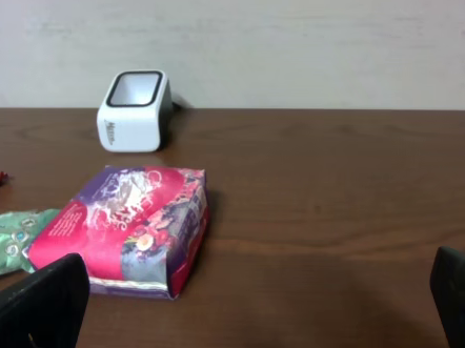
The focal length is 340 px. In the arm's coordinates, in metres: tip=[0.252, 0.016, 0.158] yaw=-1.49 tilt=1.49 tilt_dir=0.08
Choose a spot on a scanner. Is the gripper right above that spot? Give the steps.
Scanner: pixel (133, 109)
Spot straight below the gripper: below the image
Gap right in the image: about -0.170 m
Gap up in the image: about 0.373 m
Image right, in the arm's axes = (cos(yaw), sin(yaw)) = (cos(-1.49), sin(-1.49)) = (0.081, -0.997)
Image up, in the arm's axes = (-sin(yaw), cos(yaw)) = (0.997, 0.081)
Move = gap right * image right + gap up * image up = -0.170 * (0.081, -0.997) + 0.373 * (0.997, 0.081) = (0.358, 0.200) m
New position = tip + move = (0.252, 0.016) + (0.358, 0.200) = (0.610, 0.216) m
Distance to move = sqrt(0.358^2 + 0.200^2) = 0.410 m
Lined up (within 0.02 m)? 0.410 >= 0.02, so no
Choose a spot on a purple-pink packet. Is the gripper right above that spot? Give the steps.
Purple-pink packet: pixel (125, 228)
Spot straight below the gripper: below the image
Gap right in the image: about -0.108 m
Gap up in the image: about 0.145 m
Image right, in the arm's axes = (cos(yaw), sin(yaw)) = (cos(-1.49), sin(-1.49)) = (0.081, -0.997)
Image up, in the arm's axes = (-sin(yaw), cos(yaw)) = (0.997, 0.081)
Move = gap right * image right + gap up * image up = -0.108 * (0.081, -0.997) + 0.145 * (0.997, 0.081) = (0.136, 0.119) m
New position = tip + move = (0.252, 0.016) + (0.136, 0.119) = (0.388, 0.135) m
Distance to move = sqrt(0.136^2 + 0.119^2) = 0.181 m
Lined up (within 0.02 m)? 0.181 >= 0.02, so no
